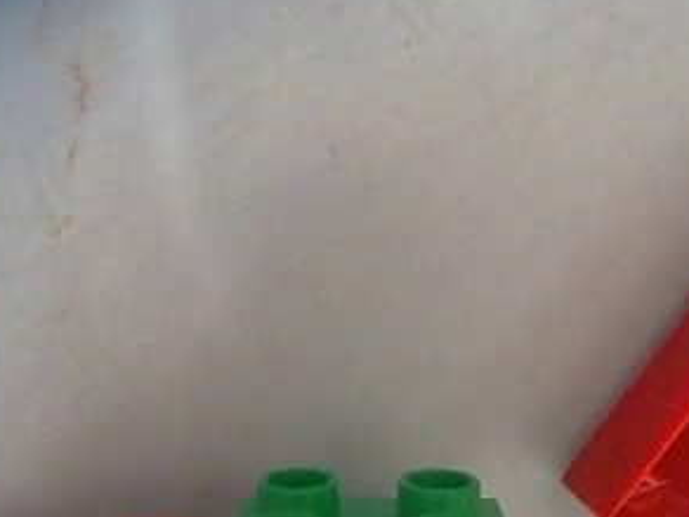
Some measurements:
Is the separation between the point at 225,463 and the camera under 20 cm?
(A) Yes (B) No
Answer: A
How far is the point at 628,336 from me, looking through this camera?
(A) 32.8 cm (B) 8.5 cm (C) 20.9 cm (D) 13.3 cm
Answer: D
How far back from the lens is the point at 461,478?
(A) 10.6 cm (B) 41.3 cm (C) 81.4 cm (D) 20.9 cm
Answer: A
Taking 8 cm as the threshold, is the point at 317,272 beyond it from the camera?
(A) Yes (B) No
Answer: A
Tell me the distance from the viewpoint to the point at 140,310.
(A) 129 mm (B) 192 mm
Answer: A
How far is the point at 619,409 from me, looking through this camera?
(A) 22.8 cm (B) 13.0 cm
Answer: B
